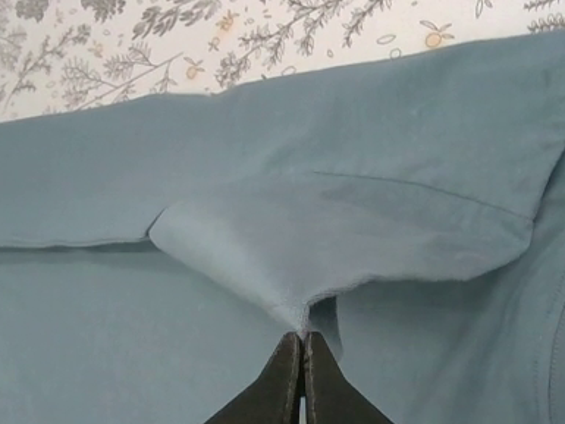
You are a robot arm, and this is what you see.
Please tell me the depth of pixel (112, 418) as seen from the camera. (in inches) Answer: 16.9 inches
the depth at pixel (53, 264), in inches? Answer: 19.1 inches
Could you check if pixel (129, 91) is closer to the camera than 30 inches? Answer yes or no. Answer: yes
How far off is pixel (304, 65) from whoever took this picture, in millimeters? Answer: 368 millimeters
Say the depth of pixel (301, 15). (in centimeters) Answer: 37.4 centimeters
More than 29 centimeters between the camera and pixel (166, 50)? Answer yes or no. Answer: yes
